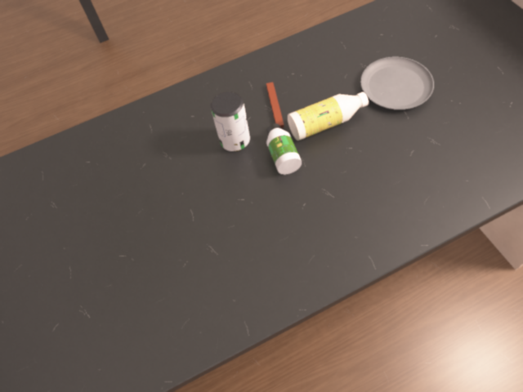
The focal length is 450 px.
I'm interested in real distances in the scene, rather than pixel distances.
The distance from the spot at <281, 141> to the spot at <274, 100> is 0.16 metres.
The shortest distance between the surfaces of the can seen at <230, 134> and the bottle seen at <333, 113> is 0.09 metres.
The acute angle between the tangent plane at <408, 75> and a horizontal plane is 0 deg.
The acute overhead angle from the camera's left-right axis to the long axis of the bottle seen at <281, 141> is 72 deg.
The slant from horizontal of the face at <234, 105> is 1 deg.
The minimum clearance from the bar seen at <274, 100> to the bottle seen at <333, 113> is 0.01 metres.
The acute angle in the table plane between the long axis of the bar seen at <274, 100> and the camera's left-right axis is 80 deg.
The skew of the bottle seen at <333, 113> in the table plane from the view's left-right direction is 23 deg.
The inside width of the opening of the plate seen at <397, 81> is 0.16 metres.
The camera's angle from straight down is 31 deg.
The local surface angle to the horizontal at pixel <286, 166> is 89 deg.
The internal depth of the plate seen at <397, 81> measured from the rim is 0.01 metres.
